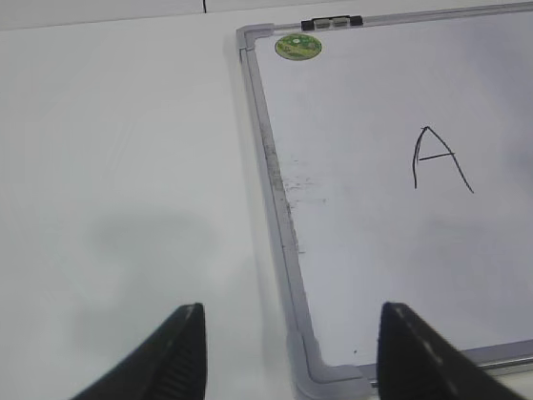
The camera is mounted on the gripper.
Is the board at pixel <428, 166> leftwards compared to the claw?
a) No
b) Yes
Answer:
a
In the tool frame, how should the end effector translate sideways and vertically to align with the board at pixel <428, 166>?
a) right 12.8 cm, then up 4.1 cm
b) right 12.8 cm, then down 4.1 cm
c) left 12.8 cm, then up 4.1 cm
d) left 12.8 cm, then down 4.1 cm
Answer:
b
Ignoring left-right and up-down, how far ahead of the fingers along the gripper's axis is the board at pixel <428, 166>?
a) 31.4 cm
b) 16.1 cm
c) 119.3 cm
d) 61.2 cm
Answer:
a
